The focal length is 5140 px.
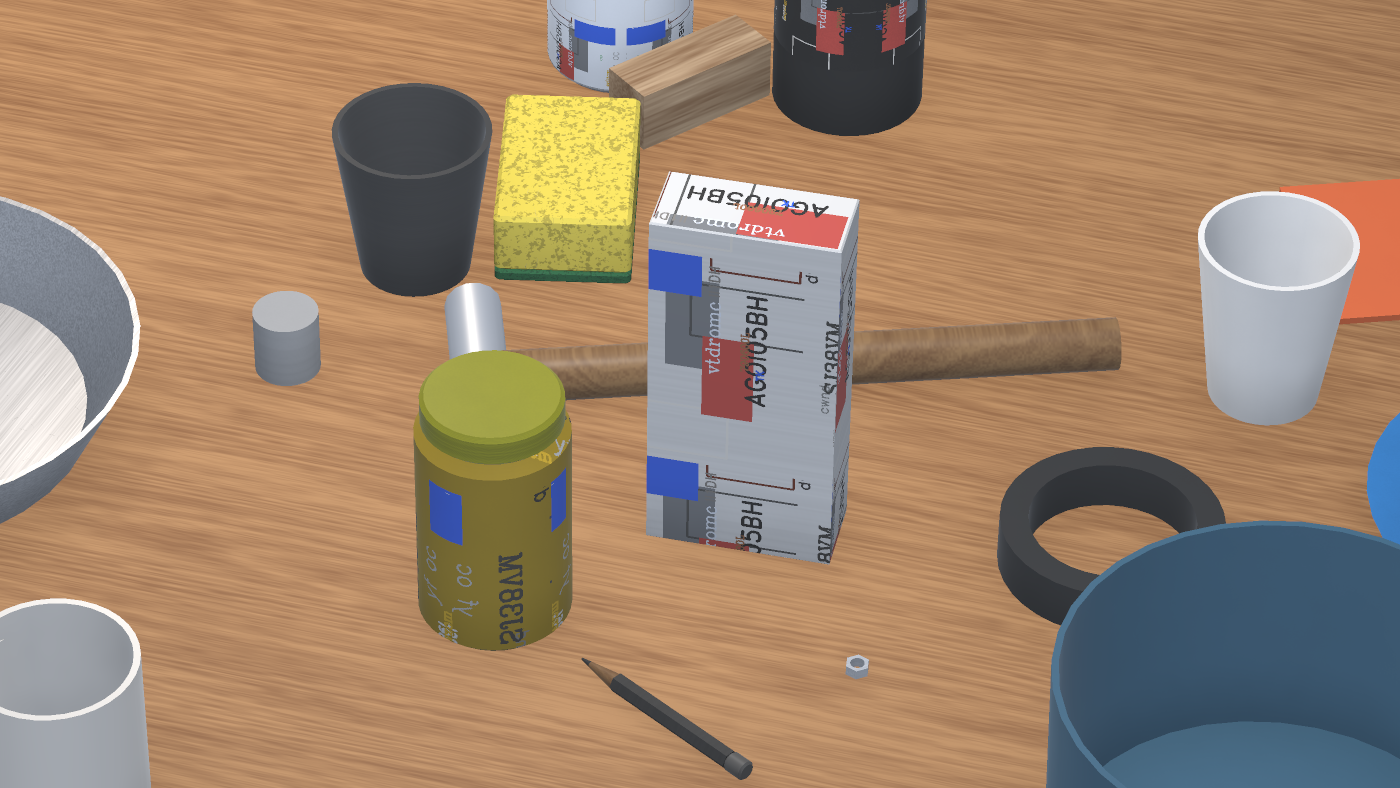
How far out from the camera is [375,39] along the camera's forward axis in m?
2.63

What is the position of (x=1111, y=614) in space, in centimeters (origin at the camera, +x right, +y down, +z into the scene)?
(17.3, 9.3, 216.2)

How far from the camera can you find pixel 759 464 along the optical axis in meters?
2.29

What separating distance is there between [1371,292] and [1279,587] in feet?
1.05

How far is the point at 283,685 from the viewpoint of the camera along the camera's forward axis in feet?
7.40

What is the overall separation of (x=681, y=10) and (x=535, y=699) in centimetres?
46.6

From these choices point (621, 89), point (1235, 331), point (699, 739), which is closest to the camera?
point (699, 739)

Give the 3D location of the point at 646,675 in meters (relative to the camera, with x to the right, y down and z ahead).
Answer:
(-0.024, 0.124, 2.263)

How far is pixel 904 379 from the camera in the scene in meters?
2.41

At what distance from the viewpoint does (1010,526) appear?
230.7 cm

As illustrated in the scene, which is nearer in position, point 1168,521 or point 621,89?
point 1168,521

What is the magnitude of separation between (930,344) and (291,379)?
0.30 meters

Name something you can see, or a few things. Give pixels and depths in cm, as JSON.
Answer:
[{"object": "box", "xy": [750, 366], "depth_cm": 225.7}]

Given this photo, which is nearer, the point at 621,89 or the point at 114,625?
the point at 114,625

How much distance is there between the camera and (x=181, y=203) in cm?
252.1

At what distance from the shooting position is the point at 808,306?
2.23 m

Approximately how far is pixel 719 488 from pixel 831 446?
61mm

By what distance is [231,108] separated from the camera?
8.468 feet
